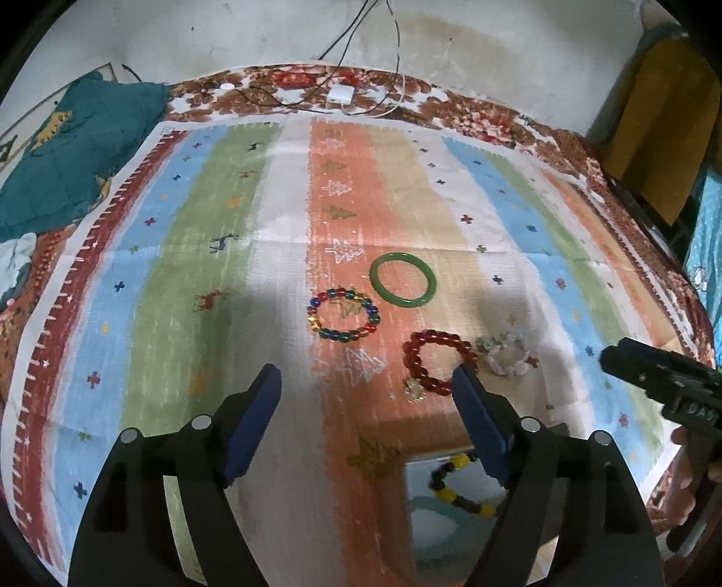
The point at (167,418) is at a depth of 0.170 meters.
Looking at the point at (409,365) and the point at (420,248), the camera sits closer to the point at (409,365).
Seen from the camera, the point at (503,432) lies at a depth of 0.070 meters.
Looking through the camera, the point at (341,446) is about 0.192 meters away.
Along the camera's viewing axis, the point at (264,332) is 0.237 meters out.
